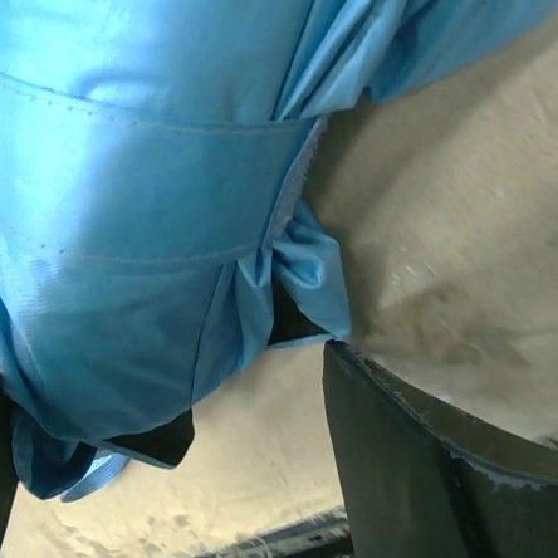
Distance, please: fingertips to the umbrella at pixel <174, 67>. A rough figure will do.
approx. 8 cm
